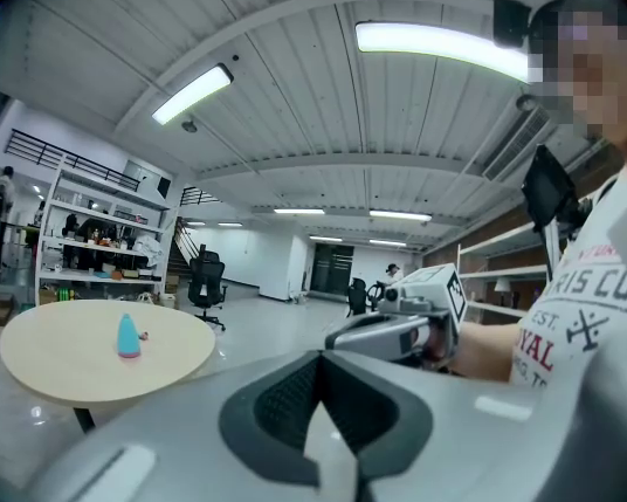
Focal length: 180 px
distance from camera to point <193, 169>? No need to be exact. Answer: 315cm
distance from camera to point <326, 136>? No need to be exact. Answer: 213cm
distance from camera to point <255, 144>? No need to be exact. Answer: 242cm
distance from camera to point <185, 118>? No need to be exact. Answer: 180cm
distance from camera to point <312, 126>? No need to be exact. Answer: 199cm
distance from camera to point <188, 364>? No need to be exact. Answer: 49cm
